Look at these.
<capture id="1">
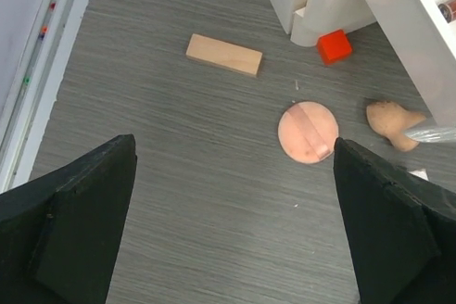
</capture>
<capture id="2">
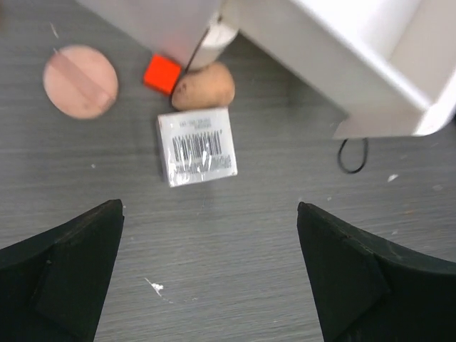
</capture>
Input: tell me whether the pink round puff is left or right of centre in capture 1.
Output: right
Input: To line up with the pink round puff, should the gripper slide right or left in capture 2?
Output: left
